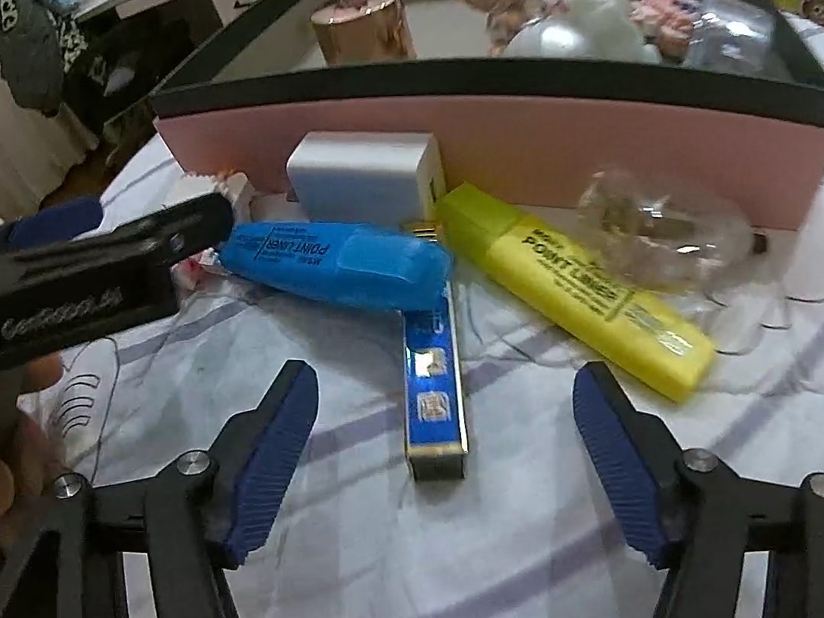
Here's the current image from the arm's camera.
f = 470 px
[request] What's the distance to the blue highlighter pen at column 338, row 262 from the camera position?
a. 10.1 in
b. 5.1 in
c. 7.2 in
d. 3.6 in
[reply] b.
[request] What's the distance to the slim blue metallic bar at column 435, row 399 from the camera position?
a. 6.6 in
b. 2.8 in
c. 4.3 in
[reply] c.
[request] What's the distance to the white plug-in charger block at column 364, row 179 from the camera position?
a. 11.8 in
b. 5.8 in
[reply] b.
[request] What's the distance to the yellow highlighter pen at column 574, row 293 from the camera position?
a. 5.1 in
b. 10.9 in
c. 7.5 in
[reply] a.
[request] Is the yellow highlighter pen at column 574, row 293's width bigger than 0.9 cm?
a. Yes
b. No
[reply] a.
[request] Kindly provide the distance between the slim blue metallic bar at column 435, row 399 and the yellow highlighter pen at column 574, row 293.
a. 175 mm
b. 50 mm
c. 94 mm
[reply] b.
